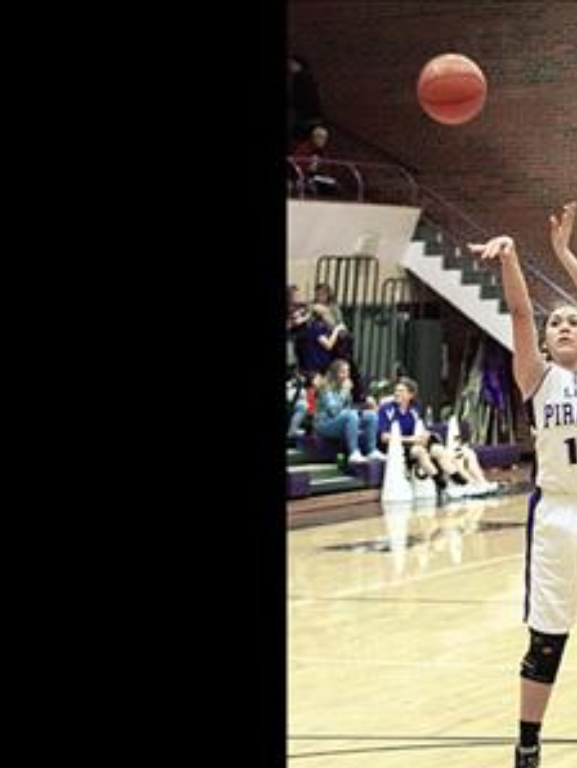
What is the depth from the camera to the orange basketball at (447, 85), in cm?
871.1
